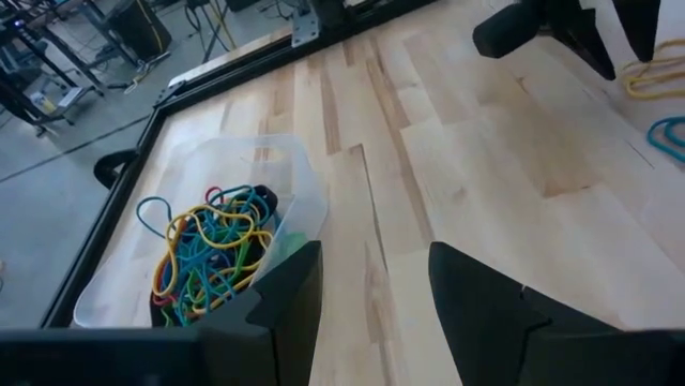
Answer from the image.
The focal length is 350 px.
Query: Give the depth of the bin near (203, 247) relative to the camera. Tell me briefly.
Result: Estimated at 1.0 feet.
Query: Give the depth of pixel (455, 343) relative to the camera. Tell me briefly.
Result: Close to 0.3 feet.
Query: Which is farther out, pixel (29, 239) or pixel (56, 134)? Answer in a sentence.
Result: Pixel (56, 134) is more distant.
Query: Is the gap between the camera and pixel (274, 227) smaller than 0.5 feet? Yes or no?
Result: No
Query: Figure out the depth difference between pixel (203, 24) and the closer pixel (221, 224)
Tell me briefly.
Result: Just about 11.8 feet.
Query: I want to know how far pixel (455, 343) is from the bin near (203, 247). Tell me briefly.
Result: 0.8 feet
